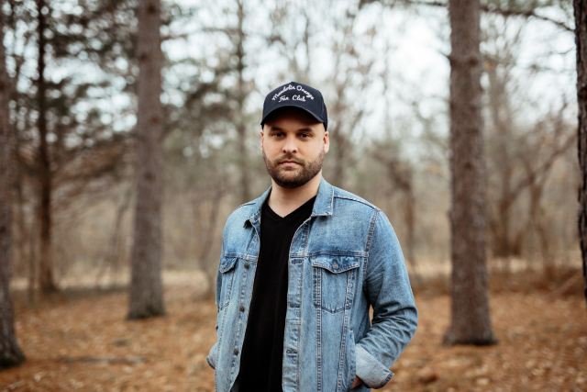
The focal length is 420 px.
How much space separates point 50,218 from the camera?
11.4 m

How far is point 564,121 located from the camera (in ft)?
31.4

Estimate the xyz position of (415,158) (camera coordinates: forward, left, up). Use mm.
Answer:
(15492, -4558, 1400)

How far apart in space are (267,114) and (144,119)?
270 inches

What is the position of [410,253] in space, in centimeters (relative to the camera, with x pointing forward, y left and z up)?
(1132, -318, -157)

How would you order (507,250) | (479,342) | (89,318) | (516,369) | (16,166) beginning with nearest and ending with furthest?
(516,369), (479,342), (89,318), (16,166), (507,250)

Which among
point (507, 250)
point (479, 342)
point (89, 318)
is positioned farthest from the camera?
point (507, 250)

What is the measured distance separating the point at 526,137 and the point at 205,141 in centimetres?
924

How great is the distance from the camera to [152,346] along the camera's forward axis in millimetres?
6332

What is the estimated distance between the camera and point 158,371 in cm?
523

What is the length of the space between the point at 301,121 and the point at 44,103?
10.2m

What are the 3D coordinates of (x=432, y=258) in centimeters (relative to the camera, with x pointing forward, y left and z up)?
(1456, -486, -218)

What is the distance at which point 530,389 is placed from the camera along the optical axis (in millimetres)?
4191

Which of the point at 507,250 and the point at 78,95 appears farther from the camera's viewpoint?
the point at 507,250

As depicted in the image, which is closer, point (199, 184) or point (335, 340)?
point (335, 340)

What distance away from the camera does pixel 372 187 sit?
15.0 metres

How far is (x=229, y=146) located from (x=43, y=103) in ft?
17.3

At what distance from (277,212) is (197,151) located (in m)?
11.5

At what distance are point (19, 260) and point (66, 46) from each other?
21.2ft

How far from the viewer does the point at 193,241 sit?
60.0 ft

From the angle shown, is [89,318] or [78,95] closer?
[89,318]

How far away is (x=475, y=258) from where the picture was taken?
5746 millimetres

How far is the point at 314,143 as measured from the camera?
6.82 ft
